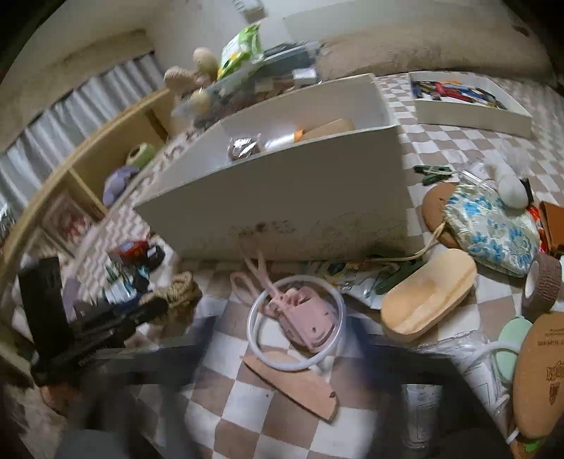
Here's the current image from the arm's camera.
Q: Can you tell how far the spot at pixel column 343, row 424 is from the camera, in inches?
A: 4.1
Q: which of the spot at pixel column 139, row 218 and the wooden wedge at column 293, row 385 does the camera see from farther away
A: spot at pixel column 139, row 218
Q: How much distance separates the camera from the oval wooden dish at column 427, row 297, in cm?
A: 12.3
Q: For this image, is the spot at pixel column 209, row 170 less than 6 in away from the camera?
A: No
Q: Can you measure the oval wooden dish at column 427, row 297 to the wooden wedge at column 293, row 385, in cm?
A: 11.1
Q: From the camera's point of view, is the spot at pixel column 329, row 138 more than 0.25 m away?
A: No
